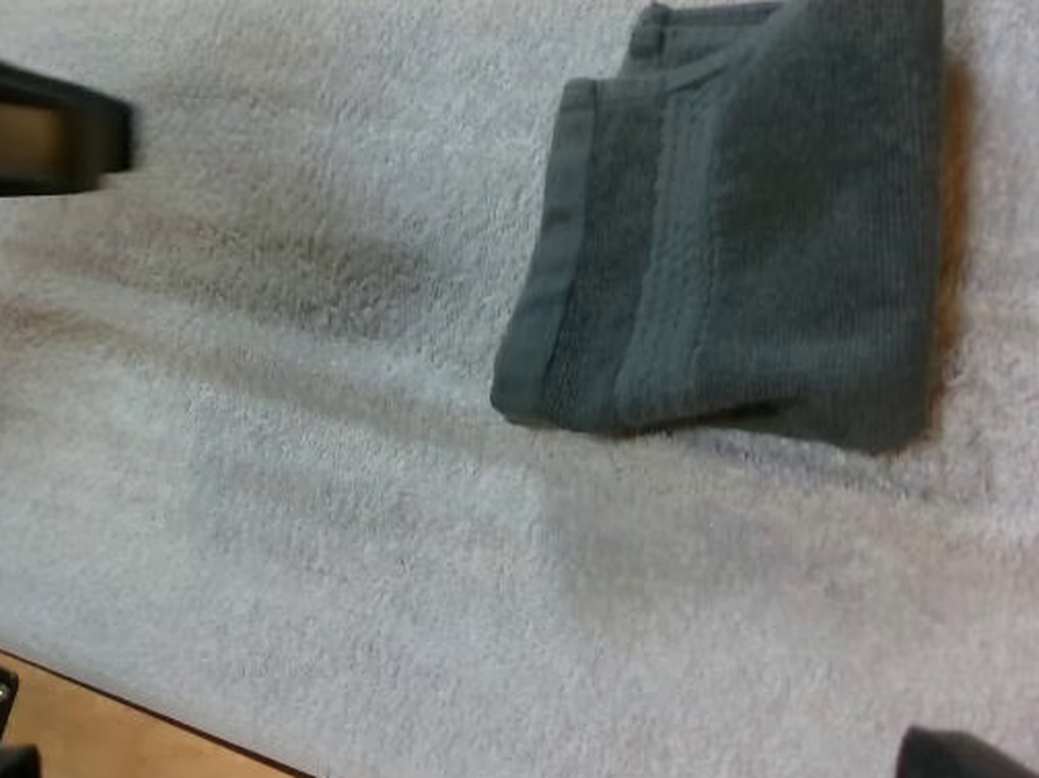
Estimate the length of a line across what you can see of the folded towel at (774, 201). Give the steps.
True span ≈ 12.9 cm
Edge pixels: (546, 186), (940, 213)
Span in the image = √((940 - 546)² + (213 - 186)²) = 395 px
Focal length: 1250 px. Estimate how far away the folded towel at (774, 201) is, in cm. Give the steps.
Depth = focal length × true span / span in the image = 1250 × 12.9 / 395 = 40.8 cm
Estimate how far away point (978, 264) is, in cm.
38.6
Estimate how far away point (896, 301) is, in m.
0.378
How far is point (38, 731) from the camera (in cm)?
57.5
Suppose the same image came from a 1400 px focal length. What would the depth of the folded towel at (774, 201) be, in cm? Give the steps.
Depth = focal length × true span / span in the image = 1400 × 12.9 / 395 = 45.7 cm
